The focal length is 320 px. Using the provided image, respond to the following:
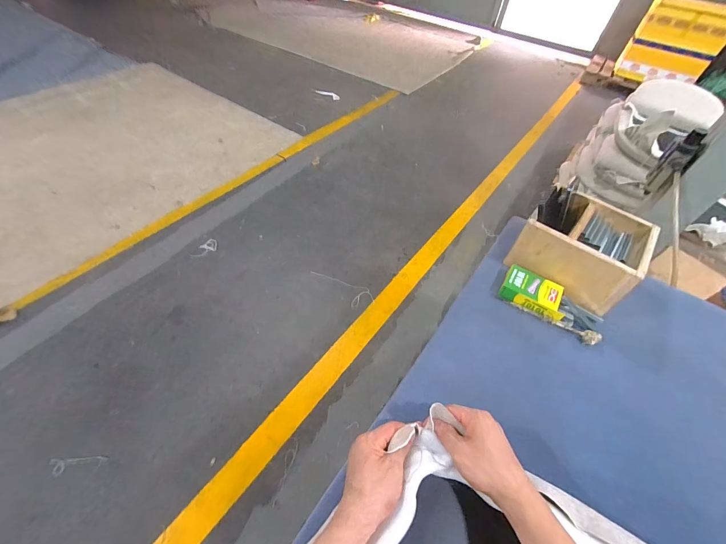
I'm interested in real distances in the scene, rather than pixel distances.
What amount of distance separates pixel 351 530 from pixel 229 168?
2.250 m

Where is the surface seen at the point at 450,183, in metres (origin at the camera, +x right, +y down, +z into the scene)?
(0.645, -0.653, 2.404)

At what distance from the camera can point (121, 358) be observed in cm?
132.0

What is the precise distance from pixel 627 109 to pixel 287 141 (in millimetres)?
2095

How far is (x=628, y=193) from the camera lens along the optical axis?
63.77 inches

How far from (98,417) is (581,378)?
1.539 metres

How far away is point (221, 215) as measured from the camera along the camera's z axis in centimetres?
185.9

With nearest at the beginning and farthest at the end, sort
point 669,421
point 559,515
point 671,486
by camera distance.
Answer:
point 559,515 → point 671,486 → point 669,421

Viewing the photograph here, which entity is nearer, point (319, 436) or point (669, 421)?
point (669, 421)

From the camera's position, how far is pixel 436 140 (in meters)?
2.578

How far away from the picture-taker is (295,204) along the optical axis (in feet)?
6.479

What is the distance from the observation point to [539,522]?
32.8cm

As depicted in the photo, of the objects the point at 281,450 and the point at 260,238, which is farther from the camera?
the point at 260,238

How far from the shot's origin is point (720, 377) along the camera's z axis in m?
0.625

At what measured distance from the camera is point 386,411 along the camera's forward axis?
1.773ft

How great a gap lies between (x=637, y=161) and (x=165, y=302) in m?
2.378

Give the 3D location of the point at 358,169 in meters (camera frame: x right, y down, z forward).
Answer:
(-0.030, -0.709, 2.246)

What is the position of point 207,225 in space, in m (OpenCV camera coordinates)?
(-0.864, -0.258, 1.802)

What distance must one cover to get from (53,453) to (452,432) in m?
1.439

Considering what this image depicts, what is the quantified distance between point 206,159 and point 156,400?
164.3cm

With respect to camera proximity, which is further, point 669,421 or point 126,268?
point 126,268

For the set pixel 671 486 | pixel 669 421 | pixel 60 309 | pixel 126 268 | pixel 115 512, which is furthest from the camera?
pixel 126 268

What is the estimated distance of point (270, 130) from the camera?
2417 millimetres
